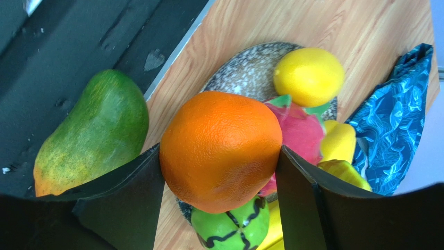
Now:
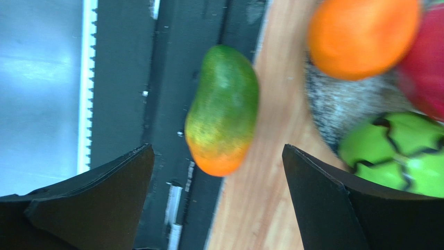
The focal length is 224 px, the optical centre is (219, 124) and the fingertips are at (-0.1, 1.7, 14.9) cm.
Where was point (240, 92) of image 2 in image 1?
[126, 128]
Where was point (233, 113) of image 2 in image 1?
[112, 150]
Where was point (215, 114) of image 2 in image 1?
[86, 146]
